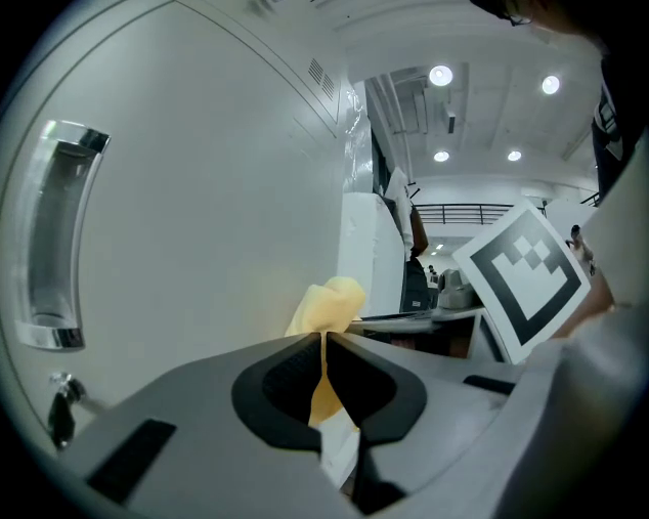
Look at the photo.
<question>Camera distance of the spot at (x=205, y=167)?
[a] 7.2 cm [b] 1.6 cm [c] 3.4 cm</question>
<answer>a</answer>
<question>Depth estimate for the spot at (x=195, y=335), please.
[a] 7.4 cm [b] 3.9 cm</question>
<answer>a</answer>
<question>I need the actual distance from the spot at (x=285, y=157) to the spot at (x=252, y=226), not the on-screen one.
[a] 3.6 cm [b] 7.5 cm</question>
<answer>b</answer>
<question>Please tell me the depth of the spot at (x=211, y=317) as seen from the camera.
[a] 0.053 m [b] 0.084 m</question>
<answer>b</answer>
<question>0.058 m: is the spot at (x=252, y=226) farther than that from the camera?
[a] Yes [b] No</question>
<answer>a</answer>
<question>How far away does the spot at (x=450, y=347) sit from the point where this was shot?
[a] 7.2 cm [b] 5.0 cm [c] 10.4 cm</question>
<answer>a</answer>
